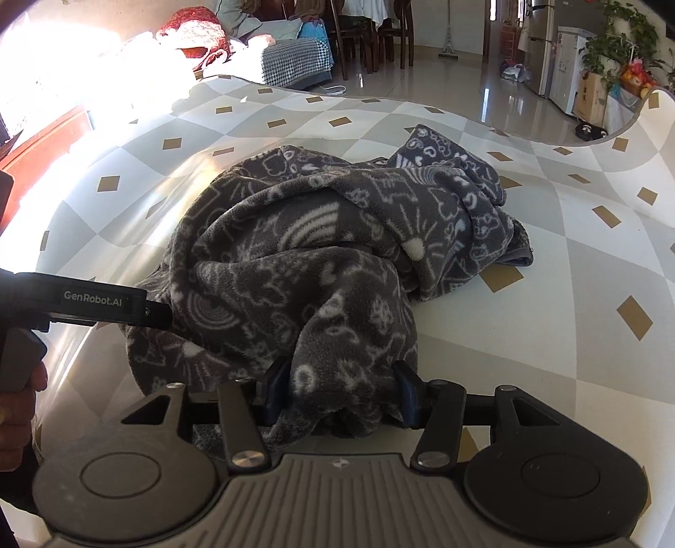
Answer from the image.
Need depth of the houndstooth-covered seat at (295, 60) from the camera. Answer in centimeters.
About 141.3 cm.
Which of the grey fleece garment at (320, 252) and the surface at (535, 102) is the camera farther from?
The surface at (535, 102).
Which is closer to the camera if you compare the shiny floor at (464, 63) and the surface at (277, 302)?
The surface at (277, 302).
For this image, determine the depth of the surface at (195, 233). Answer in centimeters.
About 21.4 cm.
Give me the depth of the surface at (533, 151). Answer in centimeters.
About 55.4 cm.
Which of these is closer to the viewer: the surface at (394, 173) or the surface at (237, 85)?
The surface at (394, 173).
